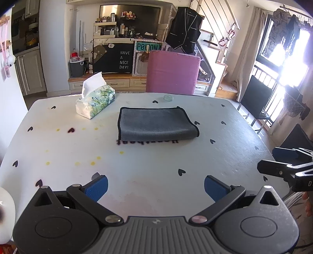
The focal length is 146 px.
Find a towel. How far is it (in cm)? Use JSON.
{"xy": [156, 123], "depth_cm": 56.1}
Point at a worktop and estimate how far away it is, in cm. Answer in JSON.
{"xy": [58, 148], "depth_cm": 41.7}
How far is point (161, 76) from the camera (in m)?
1.844
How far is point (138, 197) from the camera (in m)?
0.363
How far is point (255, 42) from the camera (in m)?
1.833
